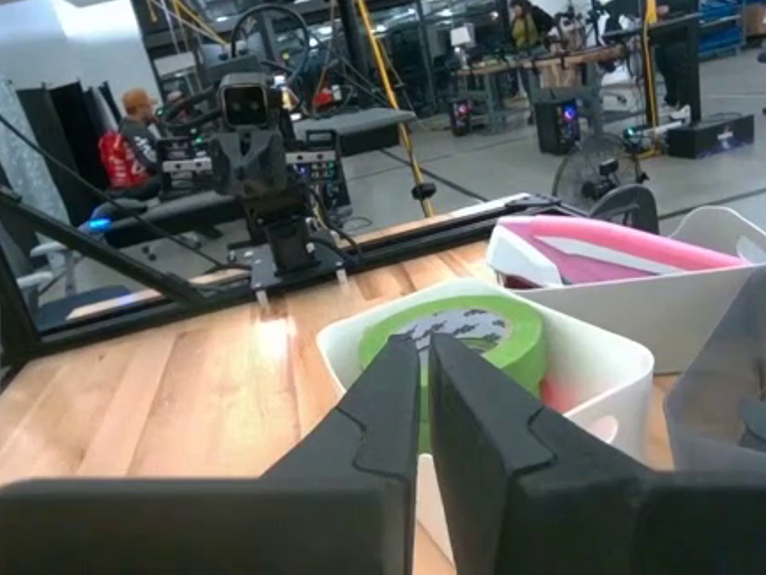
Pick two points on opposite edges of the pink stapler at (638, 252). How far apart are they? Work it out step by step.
Physical span ≈ 16.0 cm
Edge pixels: (489, 252), (719, 252)
Apparent span = 719 - 489 = 230 px
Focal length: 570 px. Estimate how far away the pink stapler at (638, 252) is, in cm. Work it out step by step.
Distance from the camera = focal length · physical span / apparent span = 570 · 16.0 / 230 = 39.7 cm
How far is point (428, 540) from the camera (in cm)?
31.5
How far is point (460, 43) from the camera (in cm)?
467.5
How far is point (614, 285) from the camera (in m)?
0.391
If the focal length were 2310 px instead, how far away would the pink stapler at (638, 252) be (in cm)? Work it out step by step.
Distance from the camera = focal length · physical span / apparent span = 2310 · 16.0 / 230 = 160.7 cm
